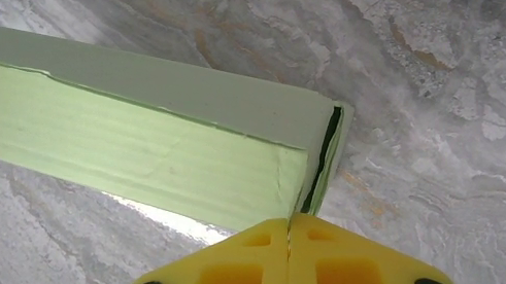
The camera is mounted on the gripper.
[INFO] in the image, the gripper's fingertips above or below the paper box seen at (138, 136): below
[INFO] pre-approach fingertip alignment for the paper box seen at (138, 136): left by 3.8 cm; up by 1.7 cm
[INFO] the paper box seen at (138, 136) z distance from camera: 10.2 cm
